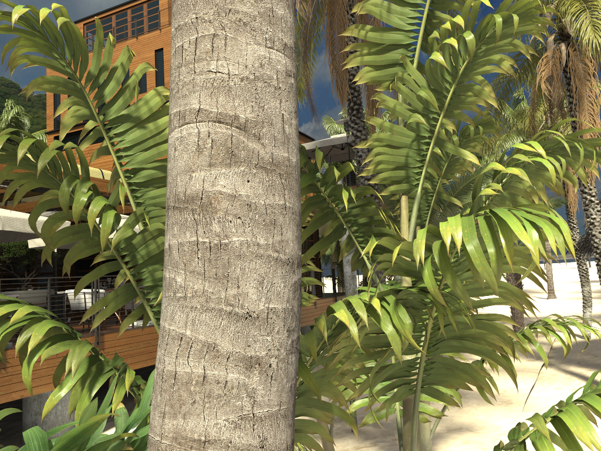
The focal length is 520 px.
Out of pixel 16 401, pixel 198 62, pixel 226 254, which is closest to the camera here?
pixel 226 254

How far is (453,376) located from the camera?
114 inches

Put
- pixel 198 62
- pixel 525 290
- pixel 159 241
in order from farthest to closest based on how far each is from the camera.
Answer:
pixel 525 290, pixel 159 241, pixel 198 62

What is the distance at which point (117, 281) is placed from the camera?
3.16m

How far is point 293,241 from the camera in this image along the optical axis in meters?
1.46

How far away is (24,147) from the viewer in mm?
2311

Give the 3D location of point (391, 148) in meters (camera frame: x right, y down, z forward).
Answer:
(0.57, -0.42, 3.26)

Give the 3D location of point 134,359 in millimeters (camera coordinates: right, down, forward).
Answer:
(-3008, 2593, 9407)

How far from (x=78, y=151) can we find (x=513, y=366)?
4.09 m

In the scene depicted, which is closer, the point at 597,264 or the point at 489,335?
the point at 489,335

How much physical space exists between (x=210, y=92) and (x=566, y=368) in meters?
14.2

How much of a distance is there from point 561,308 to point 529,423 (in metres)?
24.4

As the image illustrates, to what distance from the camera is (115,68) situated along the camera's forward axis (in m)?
2.76

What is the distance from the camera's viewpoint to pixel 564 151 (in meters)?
3.47

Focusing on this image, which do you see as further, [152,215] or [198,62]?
[152,215]

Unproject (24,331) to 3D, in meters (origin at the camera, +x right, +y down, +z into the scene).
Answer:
(-1.31, 0.55, 2.48)

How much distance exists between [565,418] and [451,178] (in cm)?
383

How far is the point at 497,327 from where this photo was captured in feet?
8.54

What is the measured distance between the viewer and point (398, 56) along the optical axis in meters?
3.35

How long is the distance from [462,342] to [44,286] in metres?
19.1

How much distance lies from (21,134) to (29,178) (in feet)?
123

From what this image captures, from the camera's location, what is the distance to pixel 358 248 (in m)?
3.16

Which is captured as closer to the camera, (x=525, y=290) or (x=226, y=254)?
(x=226, y=254)
